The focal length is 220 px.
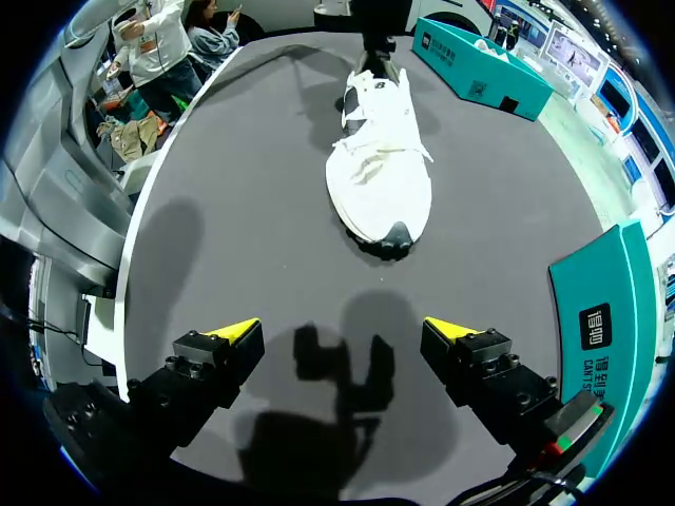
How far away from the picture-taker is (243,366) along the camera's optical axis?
0.08m

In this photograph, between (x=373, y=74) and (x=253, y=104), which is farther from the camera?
(x=253, y=104)

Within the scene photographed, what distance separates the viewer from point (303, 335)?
7.72 inches

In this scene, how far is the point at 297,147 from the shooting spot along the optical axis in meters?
0.29

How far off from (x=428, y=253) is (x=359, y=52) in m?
0.62

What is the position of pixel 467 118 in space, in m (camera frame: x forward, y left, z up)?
(0.347, -0.251, 0.249)

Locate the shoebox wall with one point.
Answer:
(621,307)

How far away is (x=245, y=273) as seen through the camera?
0.22 metres

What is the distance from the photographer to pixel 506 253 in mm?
231

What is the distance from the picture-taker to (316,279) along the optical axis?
0.22 meters

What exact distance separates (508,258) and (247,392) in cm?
33.7

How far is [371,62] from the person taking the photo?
220mm

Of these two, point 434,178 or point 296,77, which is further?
point 296,77

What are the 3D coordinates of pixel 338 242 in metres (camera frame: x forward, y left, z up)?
(0.235, 0.005, 0.000)

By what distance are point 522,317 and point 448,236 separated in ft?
0.48

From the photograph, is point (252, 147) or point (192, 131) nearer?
point (252, 147)

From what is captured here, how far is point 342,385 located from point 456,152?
1.147ft

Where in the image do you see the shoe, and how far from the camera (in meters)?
[381, 168], 0.200 meters

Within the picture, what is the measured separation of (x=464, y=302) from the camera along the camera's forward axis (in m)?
0.21
